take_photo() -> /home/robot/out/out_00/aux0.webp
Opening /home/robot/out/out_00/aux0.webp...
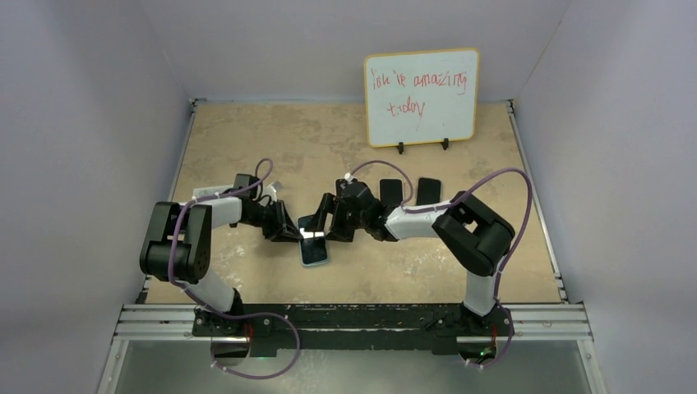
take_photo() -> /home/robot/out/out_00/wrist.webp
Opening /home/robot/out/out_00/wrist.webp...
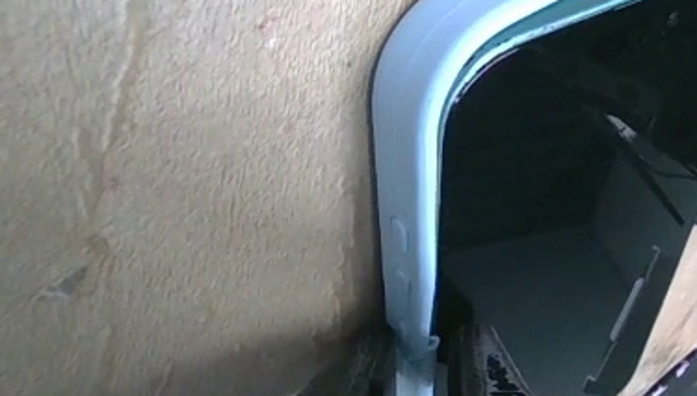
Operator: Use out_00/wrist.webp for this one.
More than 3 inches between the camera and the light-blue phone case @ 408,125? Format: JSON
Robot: {"answer": true}
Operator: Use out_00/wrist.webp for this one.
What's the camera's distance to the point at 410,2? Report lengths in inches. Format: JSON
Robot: {"answer_in": 4.1}
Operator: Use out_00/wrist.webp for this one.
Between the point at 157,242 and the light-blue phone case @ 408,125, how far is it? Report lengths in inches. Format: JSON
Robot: {"answer_in": 1.4}
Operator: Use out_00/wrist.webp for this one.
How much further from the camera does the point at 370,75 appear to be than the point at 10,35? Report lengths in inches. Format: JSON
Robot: {"answer_in": 1.3}
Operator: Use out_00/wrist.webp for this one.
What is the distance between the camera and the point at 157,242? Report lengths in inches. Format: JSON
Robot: {"answer_in": 4.0}
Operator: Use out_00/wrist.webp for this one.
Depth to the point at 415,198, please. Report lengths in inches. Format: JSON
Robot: {"answer_in": 4.4}
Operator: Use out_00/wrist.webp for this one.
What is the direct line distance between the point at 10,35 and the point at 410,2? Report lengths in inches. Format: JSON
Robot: {"answer_in": 1.9}
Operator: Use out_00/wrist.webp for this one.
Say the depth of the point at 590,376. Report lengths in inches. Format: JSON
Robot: {"answer_in": 7.5}
